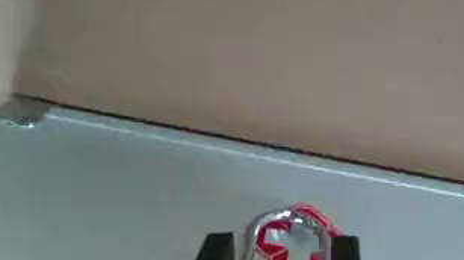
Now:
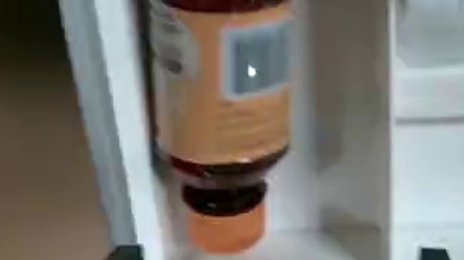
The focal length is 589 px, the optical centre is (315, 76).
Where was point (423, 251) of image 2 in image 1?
on the gripper
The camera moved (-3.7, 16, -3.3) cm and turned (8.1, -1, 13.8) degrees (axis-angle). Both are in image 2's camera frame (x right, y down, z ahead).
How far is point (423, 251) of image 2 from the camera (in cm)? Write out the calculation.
In image 1: it moves with the camera, so can't triangulate
Depth by eye ~ 13.7 cm
